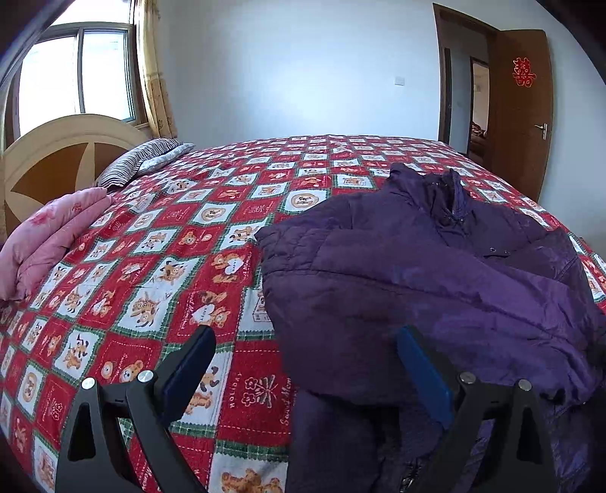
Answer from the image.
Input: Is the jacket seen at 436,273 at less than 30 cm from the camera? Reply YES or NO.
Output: YES
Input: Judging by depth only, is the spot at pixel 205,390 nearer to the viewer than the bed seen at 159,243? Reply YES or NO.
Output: YES
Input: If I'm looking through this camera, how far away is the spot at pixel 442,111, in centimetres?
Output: Roughly 163.8 cm from the viewpoint.
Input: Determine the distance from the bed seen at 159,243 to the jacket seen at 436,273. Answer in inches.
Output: ~16.8 in
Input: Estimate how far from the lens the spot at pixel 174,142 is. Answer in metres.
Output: Depth: 1.175 m.
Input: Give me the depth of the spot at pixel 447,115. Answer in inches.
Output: Its depth is about 109.0 in.
